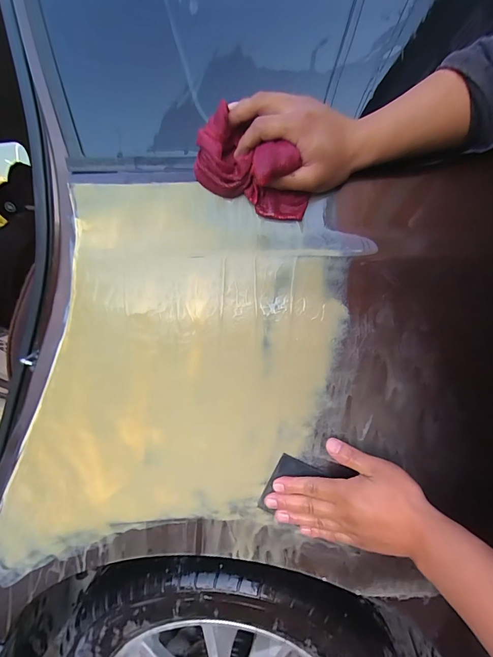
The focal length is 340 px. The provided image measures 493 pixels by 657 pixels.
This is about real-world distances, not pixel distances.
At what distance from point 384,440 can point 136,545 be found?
1.180 feet

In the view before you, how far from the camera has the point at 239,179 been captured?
1.272 feet

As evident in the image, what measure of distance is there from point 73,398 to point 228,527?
0.261 meters

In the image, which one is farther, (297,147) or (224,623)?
(224,623)

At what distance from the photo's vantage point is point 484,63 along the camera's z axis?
31.8 cm

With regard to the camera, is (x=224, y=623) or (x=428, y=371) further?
(x=224, y=623)

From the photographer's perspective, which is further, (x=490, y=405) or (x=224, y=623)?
(x=224, y=623)

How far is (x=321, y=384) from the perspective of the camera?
415 mm

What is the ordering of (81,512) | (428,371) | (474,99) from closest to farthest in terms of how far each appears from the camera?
(474,99)
(428,371)
(81,512)

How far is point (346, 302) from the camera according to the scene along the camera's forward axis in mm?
401

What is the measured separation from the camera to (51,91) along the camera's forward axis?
0.455 meters

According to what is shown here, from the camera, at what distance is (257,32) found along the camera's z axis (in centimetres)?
43.7

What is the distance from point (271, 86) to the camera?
18.64 inches

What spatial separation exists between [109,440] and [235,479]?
171mm

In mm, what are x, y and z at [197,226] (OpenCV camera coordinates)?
(-61, -126, 416)

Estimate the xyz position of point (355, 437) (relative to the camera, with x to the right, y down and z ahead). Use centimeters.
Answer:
(13.8, 13.9, 42.5)

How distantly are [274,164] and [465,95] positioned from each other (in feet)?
0.649

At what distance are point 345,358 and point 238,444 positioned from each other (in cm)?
17.3

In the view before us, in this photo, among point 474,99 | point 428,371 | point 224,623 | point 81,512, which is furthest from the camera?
point 224,623

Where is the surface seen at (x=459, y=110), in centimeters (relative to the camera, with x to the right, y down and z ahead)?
(21.7, -22.3, 34.4)

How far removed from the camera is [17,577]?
493 mm

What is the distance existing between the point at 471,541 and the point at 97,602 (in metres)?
0.581

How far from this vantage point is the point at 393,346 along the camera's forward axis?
0.405 meters
